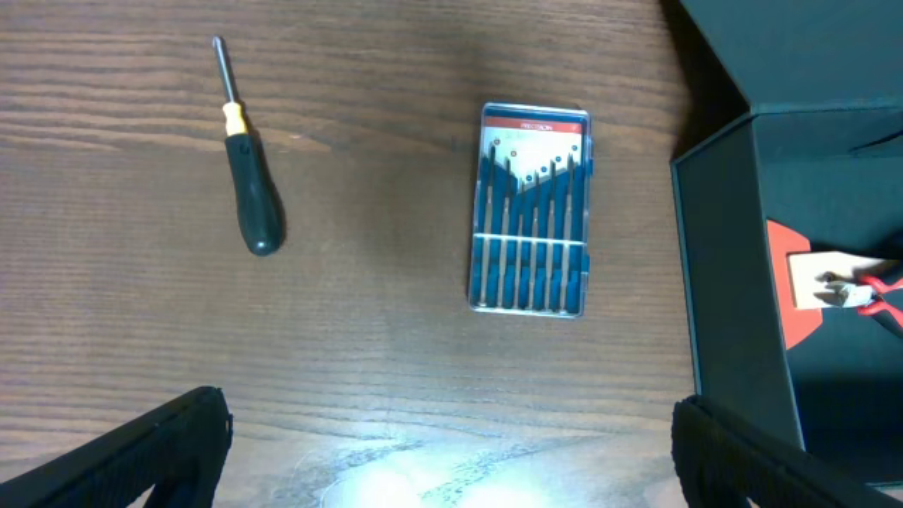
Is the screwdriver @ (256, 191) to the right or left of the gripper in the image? left
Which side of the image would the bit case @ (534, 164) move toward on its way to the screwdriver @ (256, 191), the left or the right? left
